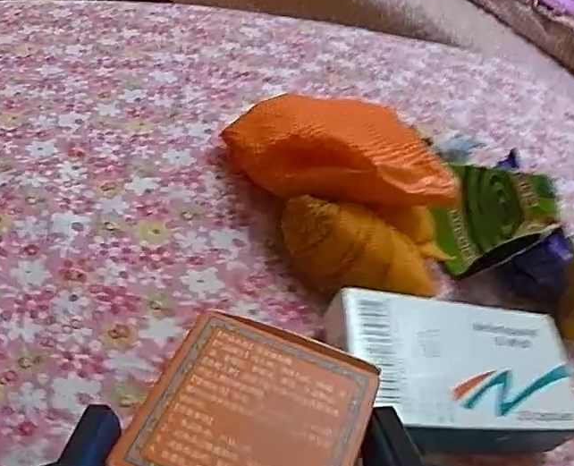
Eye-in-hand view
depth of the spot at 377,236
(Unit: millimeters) 192 mm
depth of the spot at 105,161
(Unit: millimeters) 222 mm
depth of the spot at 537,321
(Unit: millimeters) 191 mm
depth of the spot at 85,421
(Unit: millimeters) 101 mm
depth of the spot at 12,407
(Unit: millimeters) 139 mm
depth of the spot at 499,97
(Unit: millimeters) 386 mm
